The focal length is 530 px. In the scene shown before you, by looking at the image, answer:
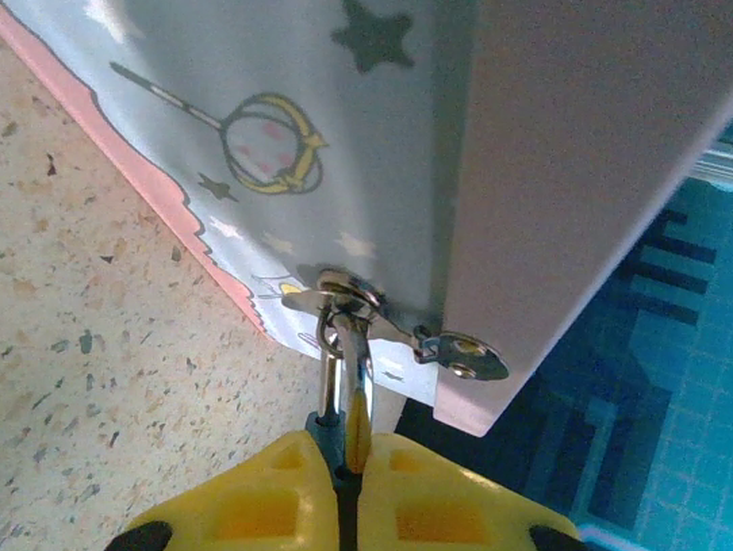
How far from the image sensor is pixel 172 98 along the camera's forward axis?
0.061 m

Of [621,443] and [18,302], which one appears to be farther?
[621,443]

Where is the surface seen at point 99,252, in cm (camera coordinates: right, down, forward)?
(-4.7, -0.4, 9.0)

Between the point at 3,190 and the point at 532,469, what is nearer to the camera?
the point at 3,190

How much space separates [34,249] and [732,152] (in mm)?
829

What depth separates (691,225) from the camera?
714 millimetres

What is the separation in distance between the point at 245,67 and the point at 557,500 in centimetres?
71.5

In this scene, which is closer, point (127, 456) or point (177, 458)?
point (127, 456)

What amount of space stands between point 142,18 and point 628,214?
0.163 feet

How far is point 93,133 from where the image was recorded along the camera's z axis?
3.11 inches

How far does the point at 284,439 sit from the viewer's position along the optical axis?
0.086 m

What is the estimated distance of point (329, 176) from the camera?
0.206 ft

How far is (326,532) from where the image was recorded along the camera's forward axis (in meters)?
0.061

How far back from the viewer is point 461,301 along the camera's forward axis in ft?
0.239

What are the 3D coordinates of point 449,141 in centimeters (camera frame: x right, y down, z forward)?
(0.8, -1.2, 4.9)

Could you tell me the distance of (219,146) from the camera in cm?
6.7

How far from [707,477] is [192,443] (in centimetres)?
69.3

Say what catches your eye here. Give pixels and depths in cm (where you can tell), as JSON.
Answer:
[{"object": "small dark teal padlock", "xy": [321, 431]}, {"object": "pale tin box", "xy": [315, 84], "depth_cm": 5.0}]
